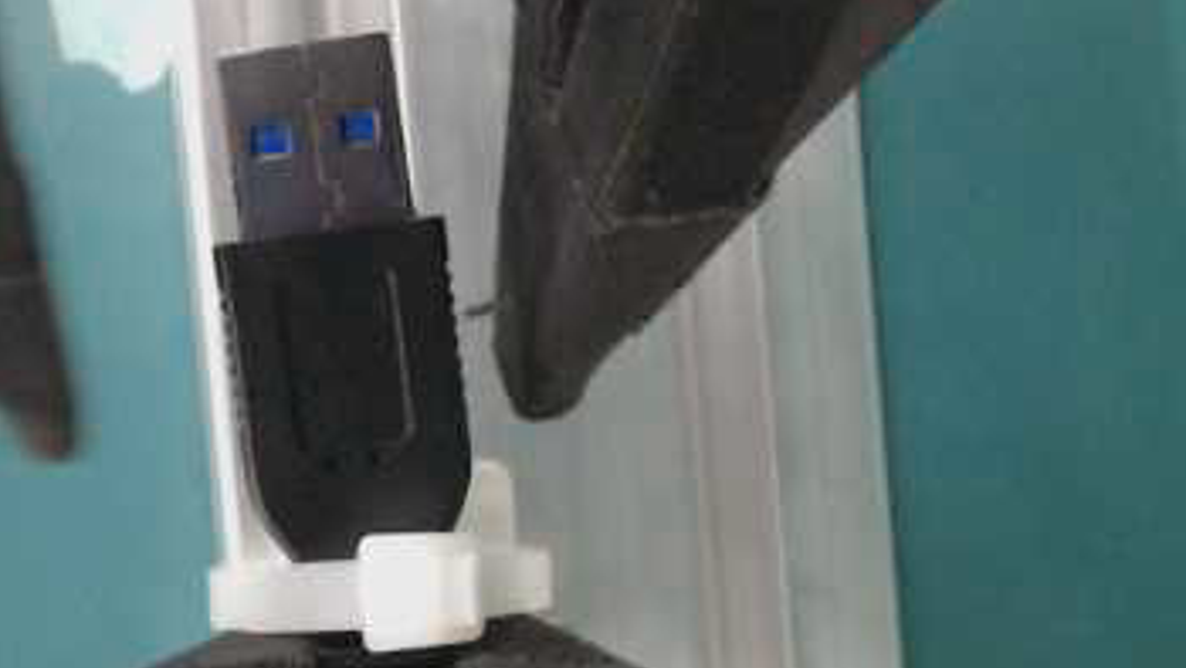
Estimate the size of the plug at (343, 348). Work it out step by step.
Physical size ≈ 3.4 cm
Edge pixels: (306, 46), (366, 534)
Apparent size = √((366 − 306)² + (534 − 46)²) = 492 px
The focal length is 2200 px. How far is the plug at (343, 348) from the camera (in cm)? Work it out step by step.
Distance = focal length × physical size ÷ apparent size = 2200 × 3.4 ÷ 492 = 15.2 cm
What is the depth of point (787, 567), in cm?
20.0
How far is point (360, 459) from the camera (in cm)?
15.0
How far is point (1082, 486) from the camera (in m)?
0.227
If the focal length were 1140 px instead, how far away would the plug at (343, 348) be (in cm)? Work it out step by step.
Distance = focal length × physical size ÷ apparent size = 1140 × 3.4 ÷ 492 = 7.9 cm
